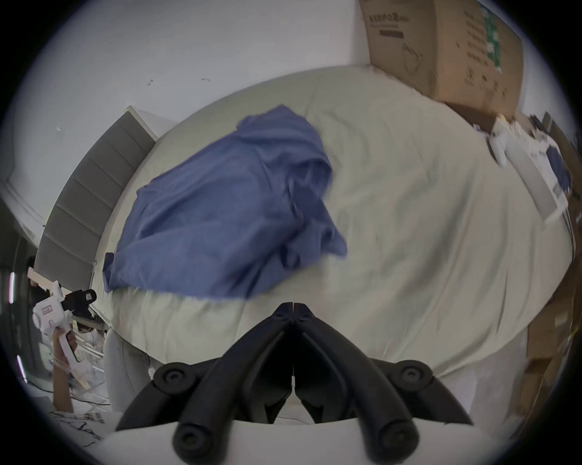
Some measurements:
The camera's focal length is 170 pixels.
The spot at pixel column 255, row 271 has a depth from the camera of 193 millimeters.
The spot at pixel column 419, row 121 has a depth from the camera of 255 millimeters.
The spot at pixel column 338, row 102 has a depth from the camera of 351 millimeters.
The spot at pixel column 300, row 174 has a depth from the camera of 241 millimeters.
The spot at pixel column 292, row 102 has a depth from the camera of 414 millimeters.
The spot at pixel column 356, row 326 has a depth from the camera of 145 millimeters.
